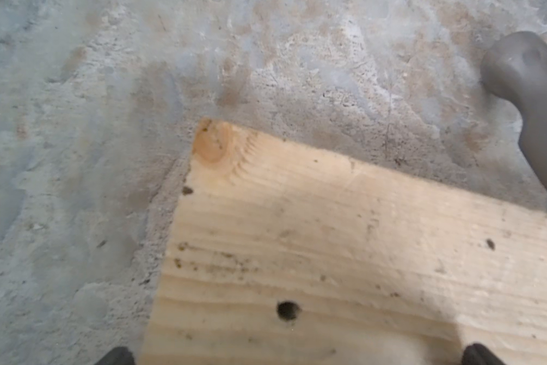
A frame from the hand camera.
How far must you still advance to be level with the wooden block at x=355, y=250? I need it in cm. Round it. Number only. 1
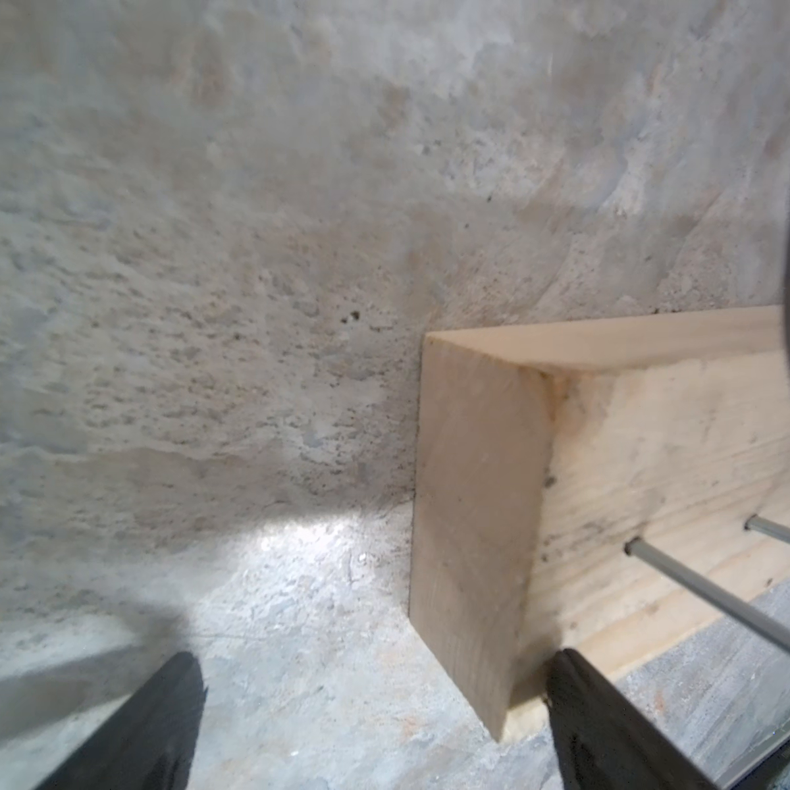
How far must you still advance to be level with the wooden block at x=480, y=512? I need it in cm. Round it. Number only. 1
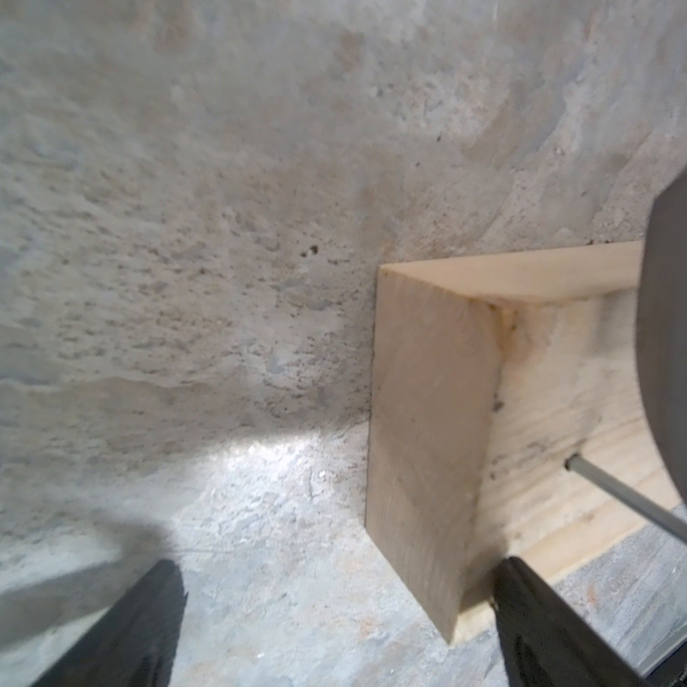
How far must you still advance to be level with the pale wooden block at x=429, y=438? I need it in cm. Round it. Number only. 1
